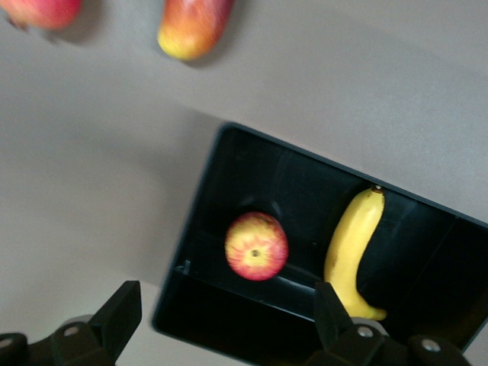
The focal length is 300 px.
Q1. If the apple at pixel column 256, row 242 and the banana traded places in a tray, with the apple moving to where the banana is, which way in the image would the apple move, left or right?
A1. Right.

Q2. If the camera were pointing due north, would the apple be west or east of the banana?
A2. West.

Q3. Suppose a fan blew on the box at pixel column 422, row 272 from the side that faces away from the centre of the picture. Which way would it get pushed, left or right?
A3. Left.

